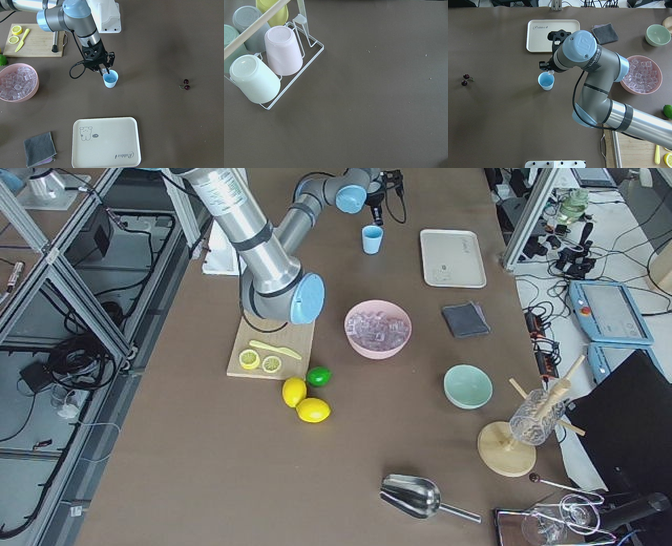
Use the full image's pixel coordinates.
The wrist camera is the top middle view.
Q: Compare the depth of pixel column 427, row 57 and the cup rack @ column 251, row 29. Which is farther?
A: pixel column 427, row 57
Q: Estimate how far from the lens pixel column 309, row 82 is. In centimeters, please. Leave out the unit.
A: 47.8
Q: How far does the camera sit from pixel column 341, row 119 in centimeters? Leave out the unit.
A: 45.2
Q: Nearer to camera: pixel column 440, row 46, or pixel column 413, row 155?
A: pixel column 413, row 155
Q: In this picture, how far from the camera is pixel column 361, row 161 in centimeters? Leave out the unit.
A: 42.3
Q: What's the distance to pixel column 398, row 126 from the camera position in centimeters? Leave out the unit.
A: 45.7
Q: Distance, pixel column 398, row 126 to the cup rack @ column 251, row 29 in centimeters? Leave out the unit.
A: 39.1
